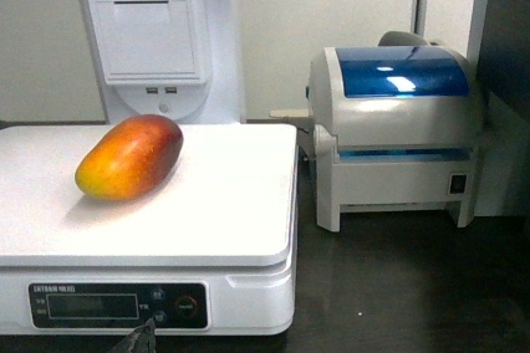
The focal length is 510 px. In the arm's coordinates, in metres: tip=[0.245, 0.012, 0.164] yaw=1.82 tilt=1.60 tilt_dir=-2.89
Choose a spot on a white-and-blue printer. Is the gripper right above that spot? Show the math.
White-and-blue printer: pixel (398, 134)
Going straight down, the gripper lands: below the picture
Error right in the picture ≈ 0.072 m
Error up in the picture ≈ 0.404 m
Picture right, in the arm's axes = (cos(yaw), sin(yaw)) = (cos(1.82), sin(1.82)) = (-0.247, 0.969)
Picture up, in the arm's axes = (-sin(yaw), cos(yaw)) = (-0.969, -0.247)
Move = error right × picture right + error up × picture up = 0.072 × (-0.247, 0.969) + 0.404 × (-0.969, -0.247) = (-0.409, -0.030) m
New position = tip + move = (0.245, 0.012) + (-0.409, -0.030) = (-0.164, -0.018) m
Distance to move = √((-0.409)² + (-0.030)²) = 0.410 m
Lined up (within 0.02 m)? 0.410 ≥ 0.02, so no
